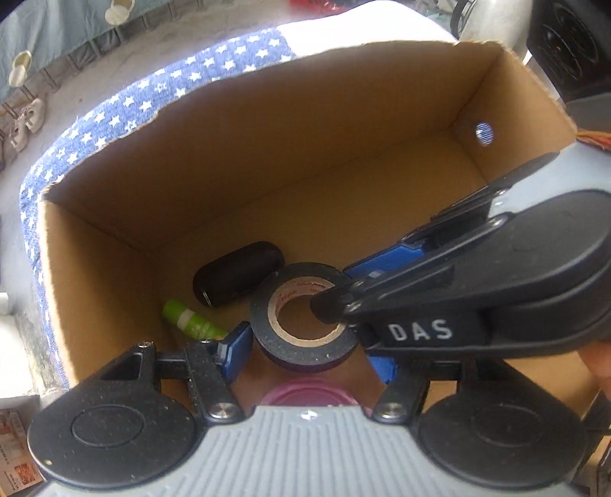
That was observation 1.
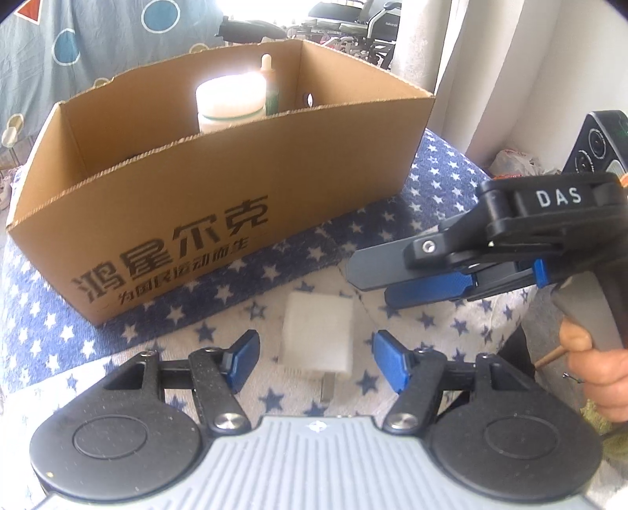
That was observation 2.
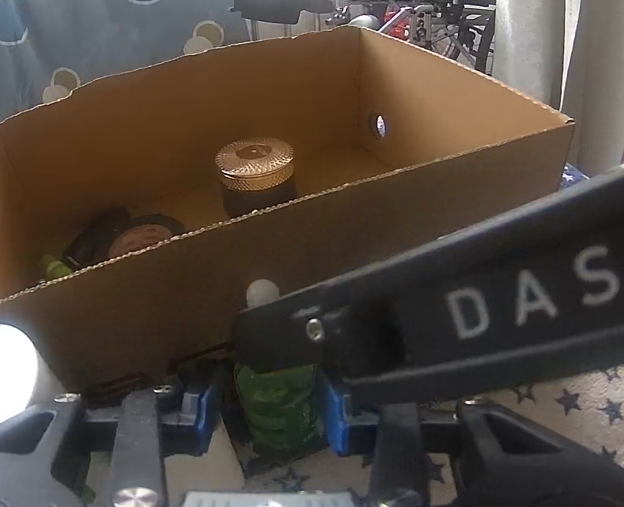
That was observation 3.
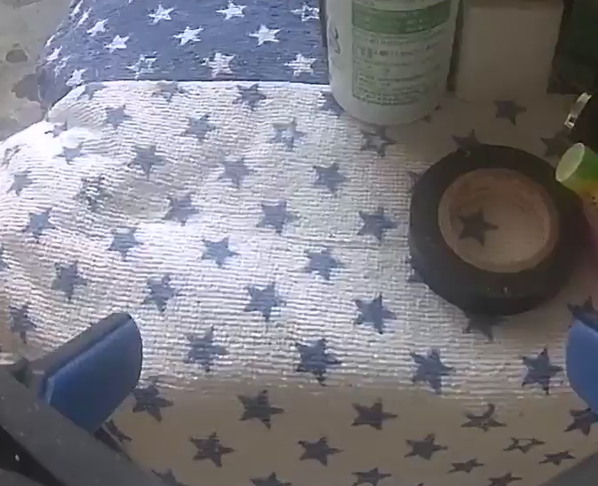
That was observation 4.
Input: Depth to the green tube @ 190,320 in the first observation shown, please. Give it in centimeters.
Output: 17.0cm
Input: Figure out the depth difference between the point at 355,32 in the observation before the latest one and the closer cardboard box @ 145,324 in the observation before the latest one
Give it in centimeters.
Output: 19.9cm
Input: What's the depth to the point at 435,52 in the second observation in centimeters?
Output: 81.8cm
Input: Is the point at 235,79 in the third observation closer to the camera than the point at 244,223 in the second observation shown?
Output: Nope
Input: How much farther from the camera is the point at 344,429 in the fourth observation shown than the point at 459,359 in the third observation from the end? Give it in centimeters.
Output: 3.2cm
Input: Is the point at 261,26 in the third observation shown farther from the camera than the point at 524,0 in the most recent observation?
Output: Yep
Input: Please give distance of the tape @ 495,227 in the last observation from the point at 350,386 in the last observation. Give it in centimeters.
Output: 8.1cm
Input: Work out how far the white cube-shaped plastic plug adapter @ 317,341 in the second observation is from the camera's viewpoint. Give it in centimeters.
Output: 16.6cm
